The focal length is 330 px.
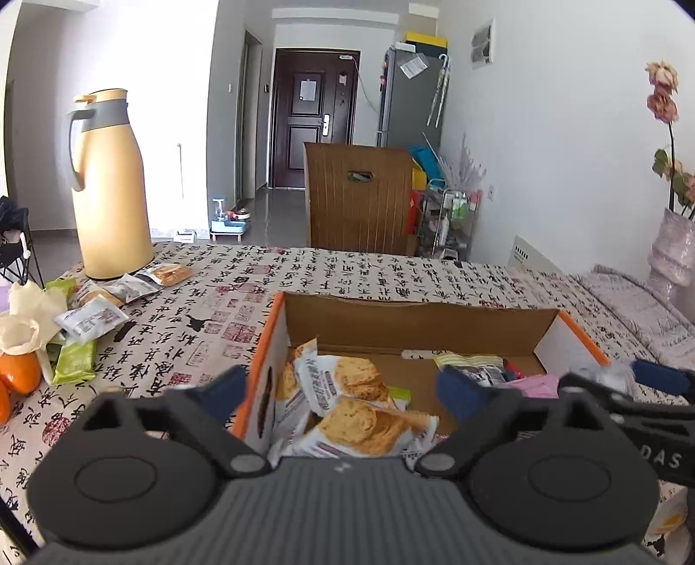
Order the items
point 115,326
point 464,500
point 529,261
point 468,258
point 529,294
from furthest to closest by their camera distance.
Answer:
point 468,258 → point 529,261 → point 529,294 → point 115,326 → point 464,500

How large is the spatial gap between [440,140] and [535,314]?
282.5 centimetres

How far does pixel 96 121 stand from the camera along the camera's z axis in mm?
337

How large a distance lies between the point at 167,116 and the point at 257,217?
142.5 cm

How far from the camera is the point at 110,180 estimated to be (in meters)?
0.382

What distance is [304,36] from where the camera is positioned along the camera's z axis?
3.456m

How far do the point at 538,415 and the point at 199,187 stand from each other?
2.788 m

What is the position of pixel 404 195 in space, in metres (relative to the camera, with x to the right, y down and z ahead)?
(0.216, -0.336, 1.117)

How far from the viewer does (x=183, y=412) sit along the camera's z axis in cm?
7.5

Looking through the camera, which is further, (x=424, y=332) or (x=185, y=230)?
(x=185, y=230)

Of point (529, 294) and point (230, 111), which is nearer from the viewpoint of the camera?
point (529, 294)

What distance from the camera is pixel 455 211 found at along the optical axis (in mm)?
1814

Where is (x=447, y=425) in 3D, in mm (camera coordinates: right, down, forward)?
(94, 123, 265)

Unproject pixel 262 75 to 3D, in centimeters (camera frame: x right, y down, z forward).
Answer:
(-103.6, -272.0, 339.1)

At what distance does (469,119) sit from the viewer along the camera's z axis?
6.559ft

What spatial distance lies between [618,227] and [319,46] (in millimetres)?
4365

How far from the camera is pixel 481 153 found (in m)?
1.853

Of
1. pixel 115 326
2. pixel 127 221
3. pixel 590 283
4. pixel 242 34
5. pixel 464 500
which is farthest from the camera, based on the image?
pixel 242 34

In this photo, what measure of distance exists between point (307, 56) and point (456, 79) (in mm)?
2546

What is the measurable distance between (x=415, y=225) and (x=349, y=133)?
299.6 cm

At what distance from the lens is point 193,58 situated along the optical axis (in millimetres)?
1877

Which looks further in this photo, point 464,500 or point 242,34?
point 242,34

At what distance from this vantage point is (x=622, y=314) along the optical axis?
451 millimetres
